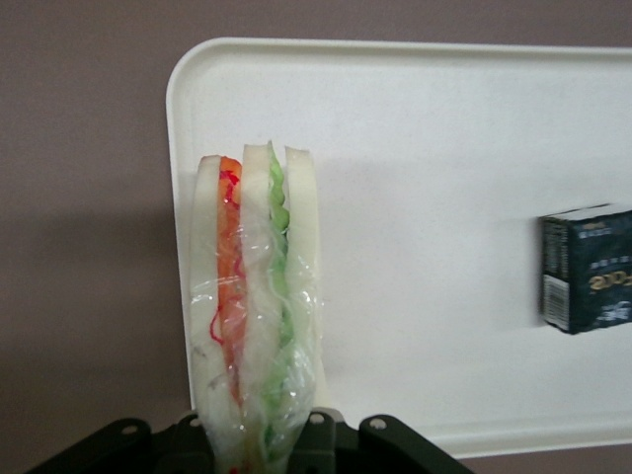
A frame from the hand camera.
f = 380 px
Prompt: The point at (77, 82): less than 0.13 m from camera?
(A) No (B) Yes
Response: A

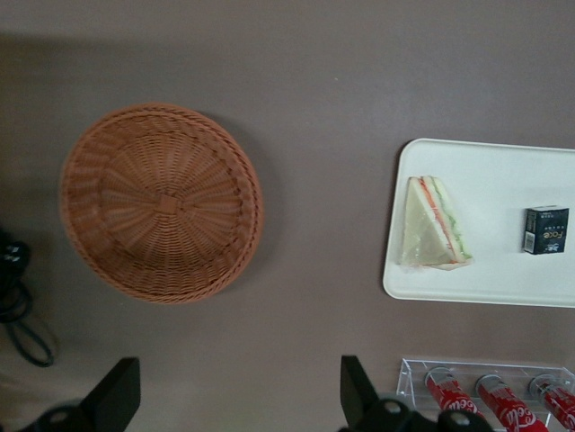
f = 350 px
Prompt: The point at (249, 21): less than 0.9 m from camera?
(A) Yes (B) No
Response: A

